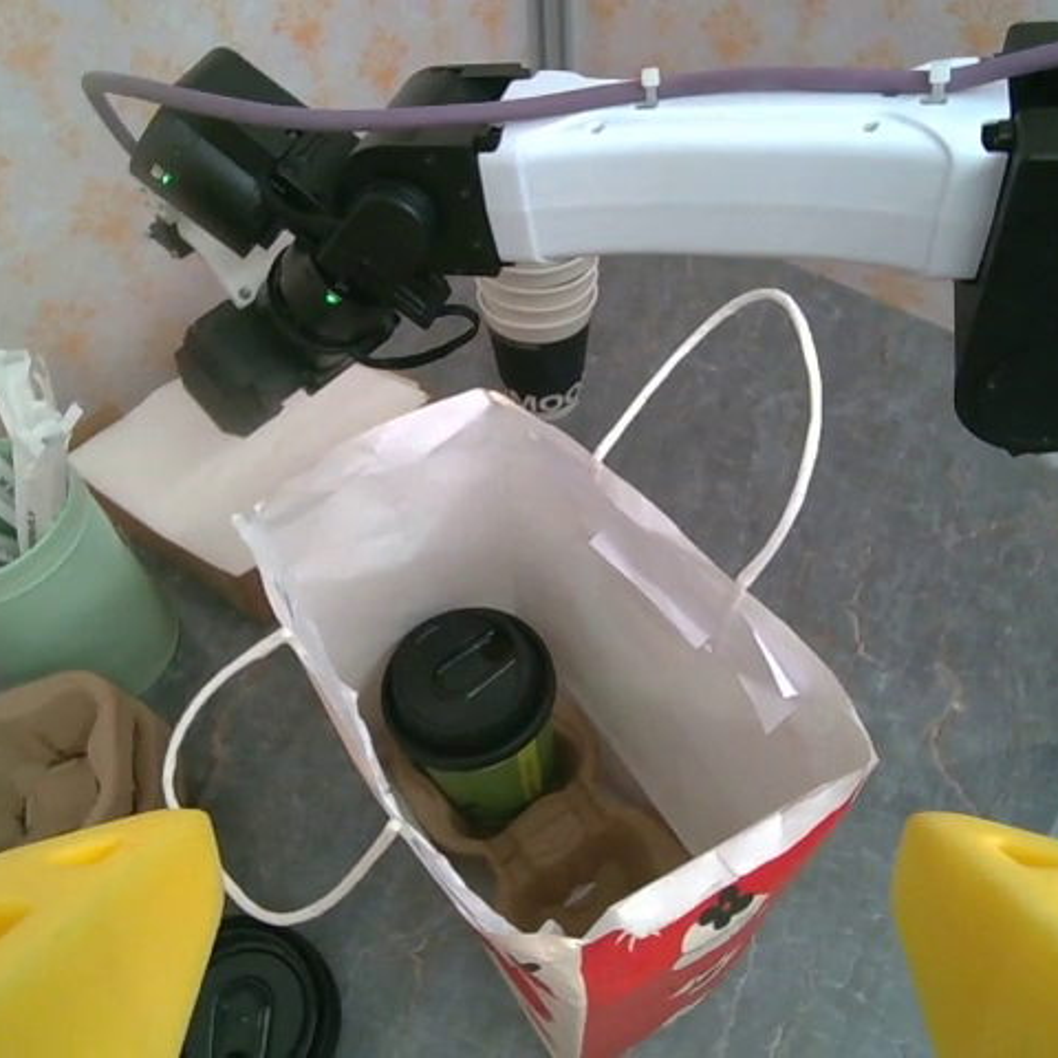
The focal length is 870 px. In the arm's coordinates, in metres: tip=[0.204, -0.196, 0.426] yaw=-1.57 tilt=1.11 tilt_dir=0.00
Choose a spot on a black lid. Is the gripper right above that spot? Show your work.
Black lid: at (472, 679)
Where the gripper would land: below the image
Gap right in the image ~ -0.042 m
Gap up in the image ~ 0.173 m
Image right, in the arm's axes = (cos(yaw), sin(yaw)) = (cos(-1.57), sin(-1.57)) = (0.001, -1.000)
Image up, in the arm's axes = (-sin(yaw), cos(yaw)) = (1.000, 0.001)
Move = gap right * image right + gap up * image up = -0.042 * (0.001, -1.000) + 0.173 * (1.000, 0.001) = (0.173, 0.042) m
Target = tip + move = (0.204, -0.196) + (0.173, 0.042) = (0.377, -0.154) m
Length of the move = sqrt(0.173**2 + 0.042**2) = 0.178 m
Lined up (within 0.02 m)? 0.178 >= 0.02, so no
